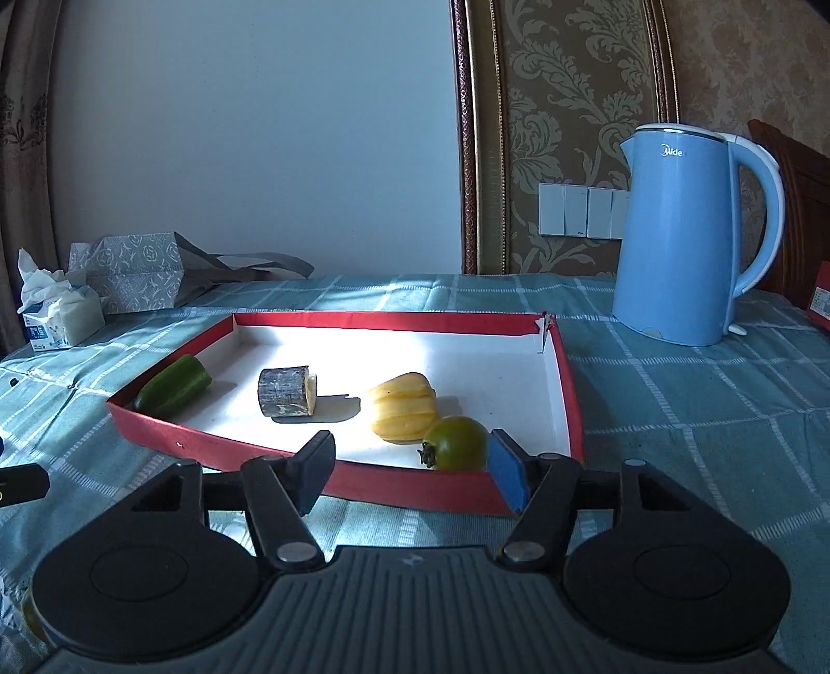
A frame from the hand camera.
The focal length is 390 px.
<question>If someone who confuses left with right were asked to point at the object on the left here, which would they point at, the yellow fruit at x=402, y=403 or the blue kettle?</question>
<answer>The blue kettle</answer>
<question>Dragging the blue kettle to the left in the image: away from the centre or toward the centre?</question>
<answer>Toward the centre</answer>
